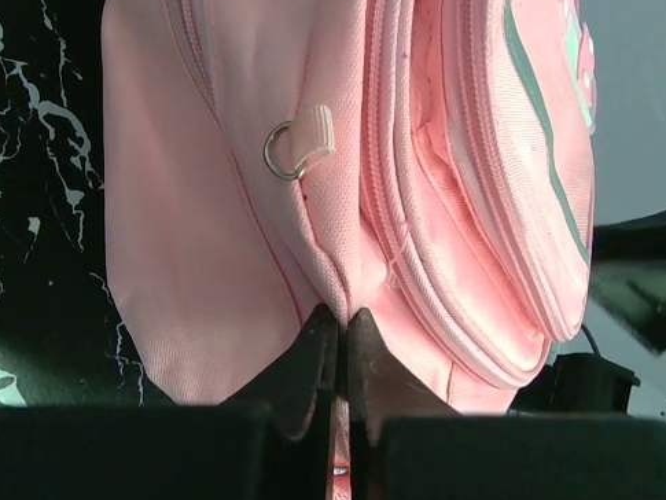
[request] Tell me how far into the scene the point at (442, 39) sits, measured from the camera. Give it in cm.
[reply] 15 cm.
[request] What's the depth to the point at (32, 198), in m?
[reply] 0.23 m.
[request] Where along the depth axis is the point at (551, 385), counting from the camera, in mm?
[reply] 598 mm.
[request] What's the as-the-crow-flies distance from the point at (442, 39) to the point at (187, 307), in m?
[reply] 0.11 m.
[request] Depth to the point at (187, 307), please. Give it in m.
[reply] 0.16 m.
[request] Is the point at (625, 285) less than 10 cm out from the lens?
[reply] No.
